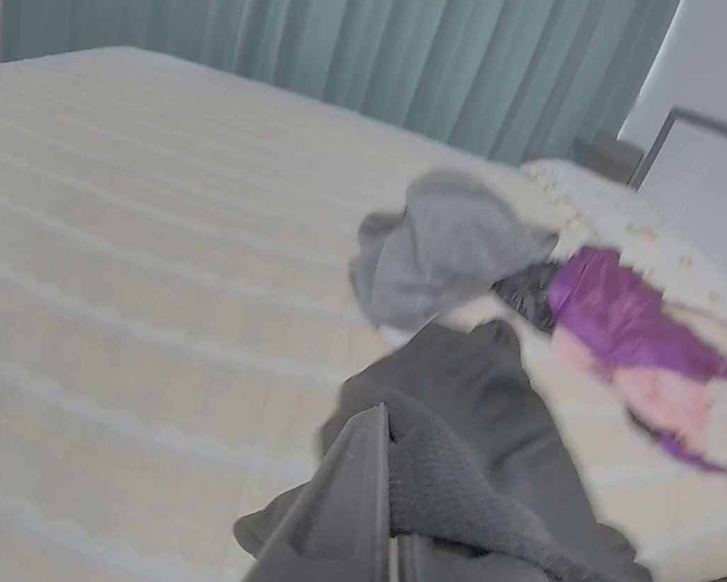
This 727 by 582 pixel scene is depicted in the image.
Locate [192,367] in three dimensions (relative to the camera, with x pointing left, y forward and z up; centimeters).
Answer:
(12.5, 25.6, -5.8)

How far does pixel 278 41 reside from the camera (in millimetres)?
1235

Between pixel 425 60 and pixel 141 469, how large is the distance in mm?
1496

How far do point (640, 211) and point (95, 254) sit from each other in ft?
3.793

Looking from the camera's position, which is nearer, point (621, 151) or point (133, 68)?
point (133, 68)

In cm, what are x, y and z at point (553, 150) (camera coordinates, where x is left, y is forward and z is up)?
(-86.3, 143.3, 61.7)

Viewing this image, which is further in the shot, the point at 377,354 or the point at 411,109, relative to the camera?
the point at 411,109

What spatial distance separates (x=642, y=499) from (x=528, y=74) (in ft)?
4.986

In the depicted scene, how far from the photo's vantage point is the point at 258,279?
349 mm

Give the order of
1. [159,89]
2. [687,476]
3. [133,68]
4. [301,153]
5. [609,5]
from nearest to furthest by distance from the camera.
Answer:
[687,476], [301,153], [159,89], [133,68], [609,5]

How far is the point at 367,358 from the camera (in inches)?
12.56

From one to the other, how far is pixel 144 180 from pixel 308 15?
1.206 meters

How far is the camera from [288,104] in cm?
91.7

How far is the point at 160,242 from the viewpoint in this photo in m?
0.341

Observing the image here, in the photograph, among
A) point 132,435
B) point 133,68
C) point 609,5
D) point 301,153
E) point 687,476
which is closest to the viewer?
point 132,435

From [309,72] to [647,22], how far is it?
57.89 inches

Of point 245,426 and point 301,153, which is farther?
point 301,153

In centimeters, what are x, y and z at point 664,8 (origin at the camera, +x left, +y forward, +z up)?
(-123.9, 90.8, 112.3)

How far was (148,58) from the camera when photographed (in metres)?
0.930

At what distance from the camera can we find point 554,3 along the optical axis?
1.030 meters

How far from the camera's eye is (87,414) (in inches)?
7.94

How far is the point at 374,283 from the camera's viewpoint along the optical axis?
338 mm

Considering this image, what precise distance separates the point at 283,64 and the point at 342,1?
35.1cm
